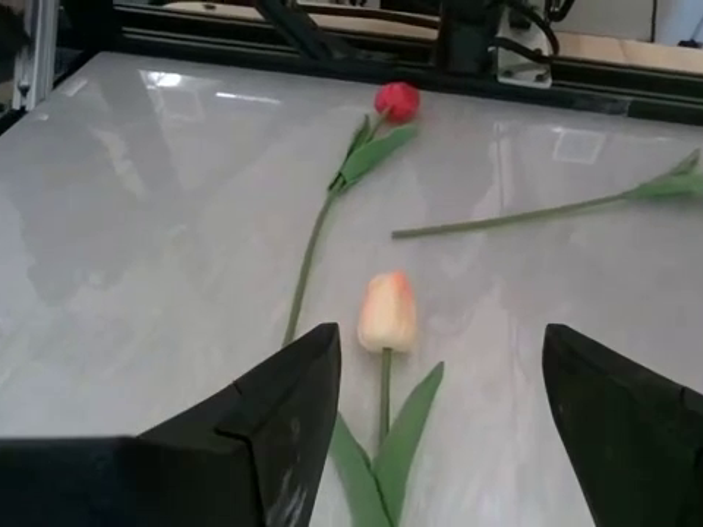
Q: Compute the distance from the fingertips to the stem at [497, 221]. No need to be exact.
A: Approximately 247 mm
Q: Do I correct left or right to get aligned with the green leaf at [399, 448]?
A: Left
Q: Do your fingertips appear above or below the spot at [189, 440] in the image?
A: Above
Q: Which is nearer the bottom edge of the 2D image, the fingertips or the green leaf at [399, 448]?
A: The green leaf at [399, 448]
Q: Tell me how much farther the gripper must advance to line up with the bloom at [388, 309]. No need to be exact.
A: Approximately 135 mm
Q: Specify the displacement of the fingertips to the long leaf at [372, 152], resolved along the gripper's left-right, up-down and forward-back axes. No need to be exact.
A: Left by 34 mm, up by 7 mm, forward by 285 mm
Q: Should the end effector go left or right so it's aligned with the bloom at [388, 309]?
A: Left
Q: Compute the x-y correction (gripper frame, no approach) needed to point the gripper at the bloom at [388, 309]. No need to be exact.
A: Left by 18 mm, down by 57 mm
